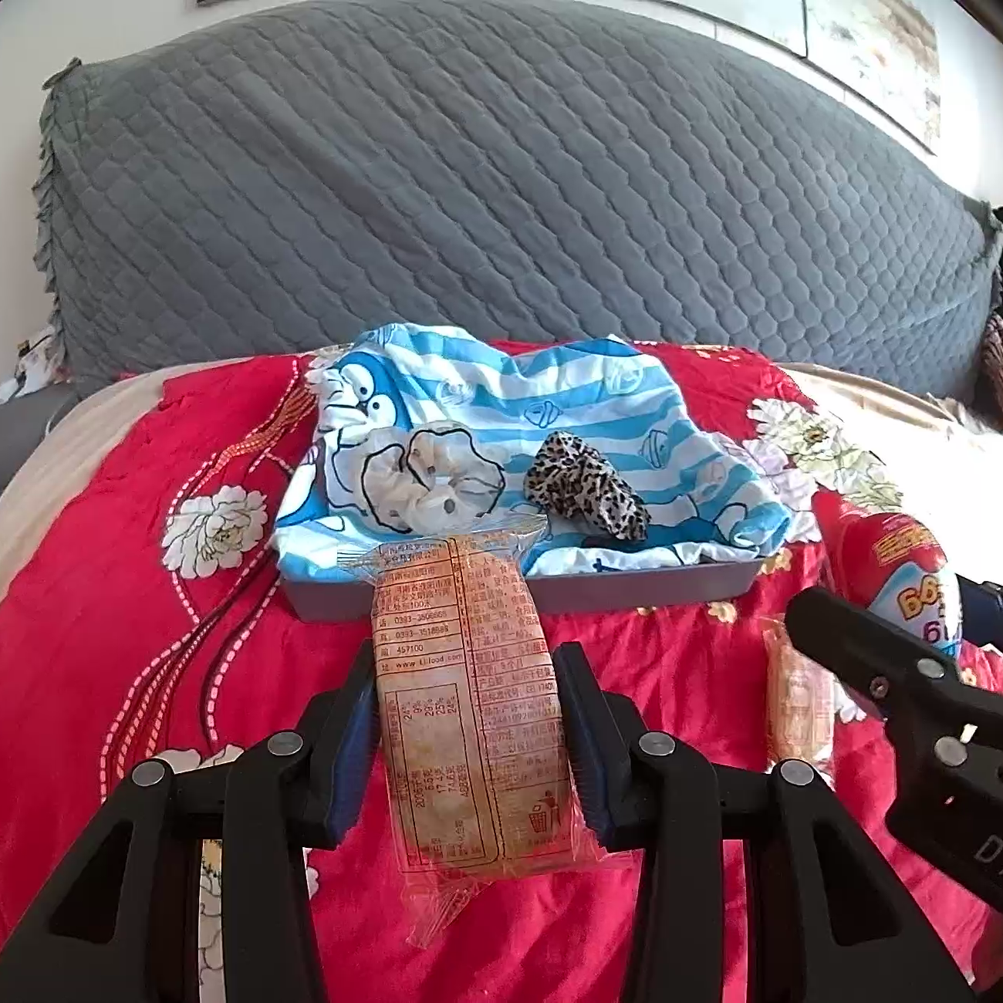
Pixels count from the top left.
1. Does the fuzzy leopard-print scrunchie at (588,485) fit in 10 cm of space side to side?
Yes
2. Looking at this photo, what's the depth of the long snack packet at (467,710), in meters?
0.093
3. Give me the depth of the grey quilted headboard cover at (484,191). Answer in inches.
20.3
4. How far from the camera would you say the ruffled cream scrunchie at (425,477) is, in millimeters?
330
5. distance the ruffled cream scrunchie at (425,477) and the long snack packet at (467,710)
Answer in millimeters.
250
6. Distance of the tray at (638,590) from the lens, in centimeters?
27.5
